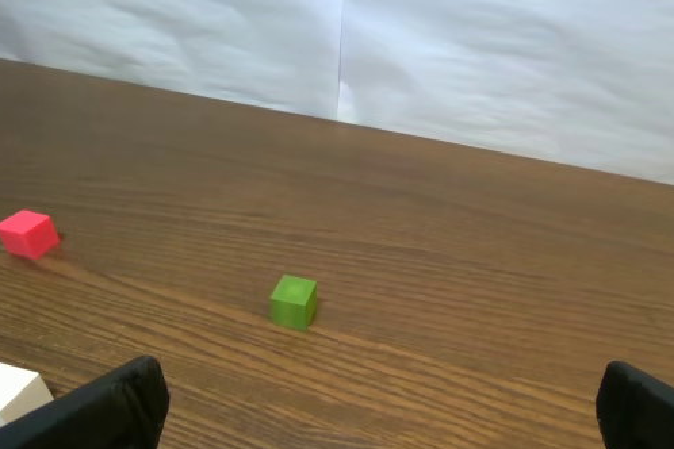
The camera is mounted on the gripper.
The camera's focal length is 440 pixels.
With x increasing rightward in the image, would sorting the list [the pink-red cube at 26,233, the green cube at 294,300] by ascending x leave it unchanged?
yes
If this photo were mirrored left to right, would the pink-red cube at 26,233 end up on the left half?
no
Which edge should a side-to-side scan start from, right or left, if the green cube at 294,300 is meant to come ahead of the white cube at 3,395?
right
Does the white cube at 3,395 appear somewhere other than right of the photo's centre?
yes
